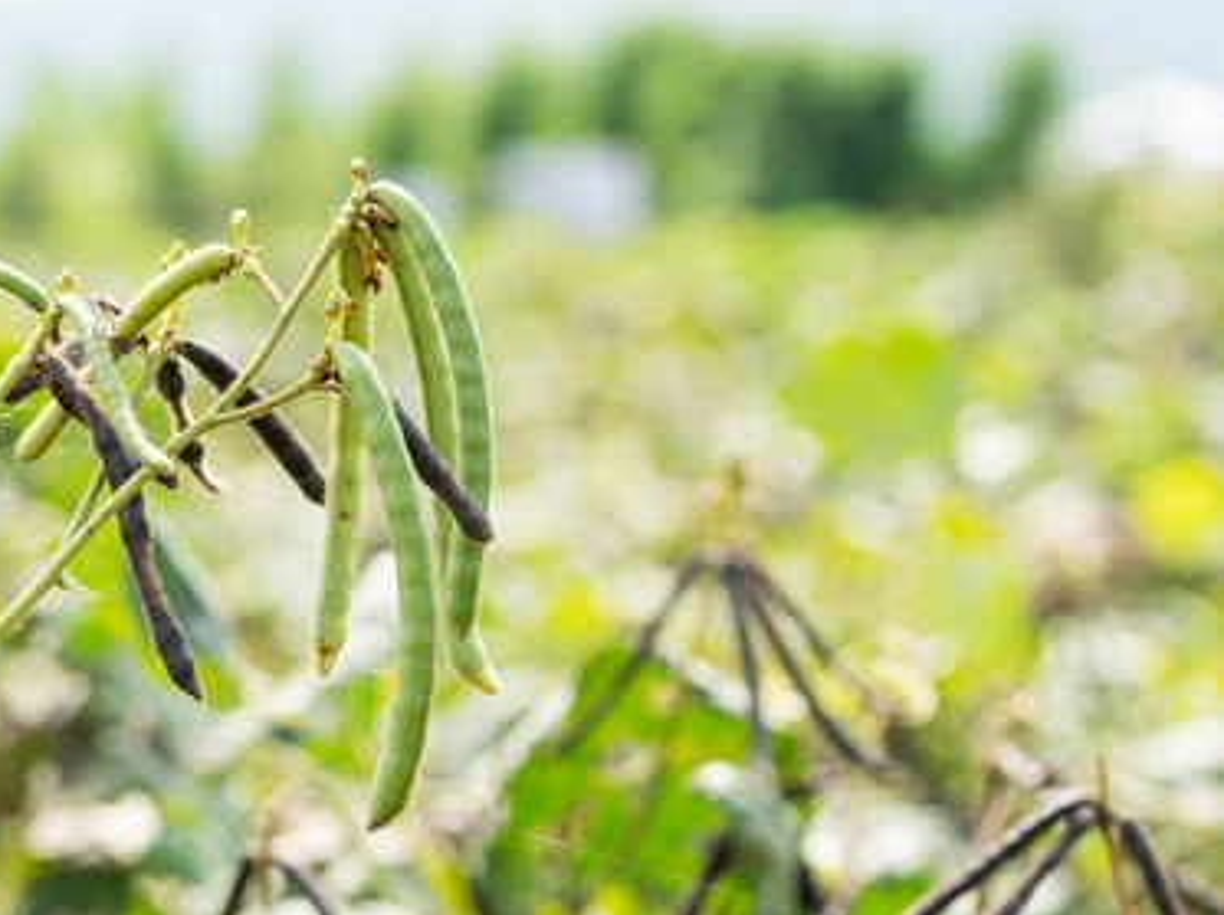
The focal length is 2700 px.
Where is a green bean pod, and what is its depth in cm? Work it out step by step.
Position in the image: (408, 588)
Endpoints: (356, 345), (401, 811)
Apparent size = sqrt((401 - 356)**2 + (811 - 345)**2) = 468 px
True size ~ 8.8 cm
Depth = focal length * true size / apparent size = 2700 * 8.8 / 468 = 50.8 cm
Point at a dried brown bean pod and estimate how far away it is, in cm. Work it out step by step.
Position in the image: (126, 523)
Endpoints: (57, 355), (198, 700)
Apparent size = sqrt((198 - 57)**2 + (700 - 355)**2) = 373 px
True size ~ 7.2 cm
Depth = focal length * true size / apparent size = 2700 * 7.2 / 373 = 52.1 cm
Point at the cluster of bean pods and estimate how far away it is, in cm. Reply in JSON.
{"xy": [352, 431], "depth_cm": 55.0}
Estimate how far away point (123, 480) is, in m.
0.522
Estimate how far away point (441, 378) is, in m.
0.544
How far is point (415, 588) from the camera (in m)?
0.512
